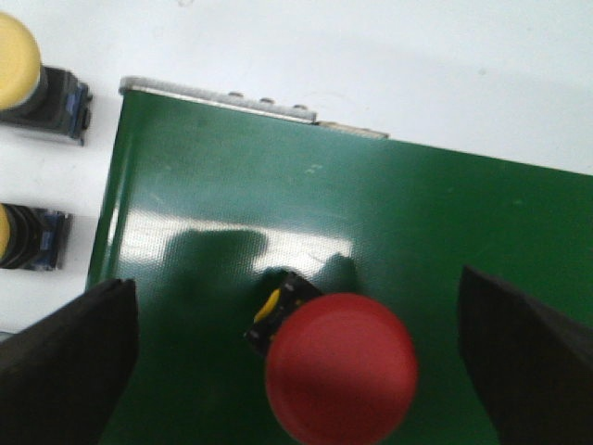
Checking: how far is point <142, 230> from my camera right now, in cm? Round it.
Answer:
18 cm
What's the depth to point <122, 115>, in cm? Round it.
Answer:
18 cm
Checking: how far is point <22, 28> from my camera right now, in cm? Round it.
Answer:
17 cm
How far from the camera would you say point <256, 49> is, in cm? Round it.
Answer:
26 cm
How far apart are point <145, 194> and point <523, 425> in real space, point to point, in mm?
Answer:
146 mm
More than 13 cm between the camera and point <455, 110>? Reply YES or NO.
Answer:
YES
